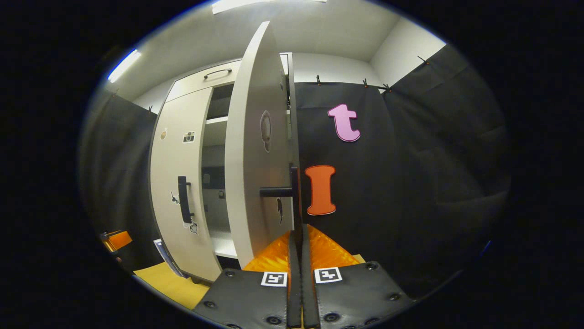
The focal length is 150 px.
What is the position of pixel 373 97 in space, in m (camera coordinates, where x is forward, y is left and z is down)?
(0.852, -0.599, -0.595)

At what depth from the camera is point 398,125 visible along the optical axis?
788 millimetres

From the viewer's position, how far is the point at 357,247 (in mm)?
690

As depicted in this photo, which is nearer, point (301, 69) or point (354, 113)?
point (354, 113)

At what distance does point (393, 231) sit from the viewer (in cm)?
68.0

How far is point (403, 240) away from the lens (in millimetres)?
607

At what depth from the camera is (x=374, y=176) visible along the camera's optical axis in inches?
29.93

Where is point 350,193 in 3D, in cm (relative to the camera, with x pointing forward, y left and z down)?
(75.4, -31.9, 16.2)

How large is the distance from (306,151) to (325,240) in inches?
27.97

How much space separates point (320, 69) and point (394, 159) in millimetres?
1610

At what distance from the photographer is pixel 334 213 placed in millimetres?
741

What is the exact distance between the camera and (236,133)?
10.5 cm

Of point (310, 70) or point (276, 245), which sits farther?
point (310, 70)

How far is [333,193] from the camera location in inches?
29.85

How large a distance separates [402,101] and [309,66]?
1371 millimetres

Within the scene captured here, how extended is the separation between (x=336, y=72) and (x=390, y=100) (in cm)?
106.0

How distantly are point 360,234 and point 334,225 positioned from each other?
0.596ft

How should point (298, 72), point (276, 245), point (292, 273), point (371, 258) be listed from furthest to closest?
point (298, 72) → point (371, 258) → point (276, 245) → point (292, 273)

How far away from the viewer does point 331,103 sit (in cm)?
83.7

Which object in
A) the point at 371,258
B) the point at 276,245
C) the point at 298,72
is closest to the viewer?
the point at 276,245

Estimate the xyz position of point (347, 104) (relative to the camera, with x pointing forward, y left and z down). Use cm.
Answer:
(83.7, -36.3, -47.3)

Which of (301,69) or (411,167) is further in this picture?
(301,69)

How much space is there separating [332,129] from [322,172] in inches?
11.58
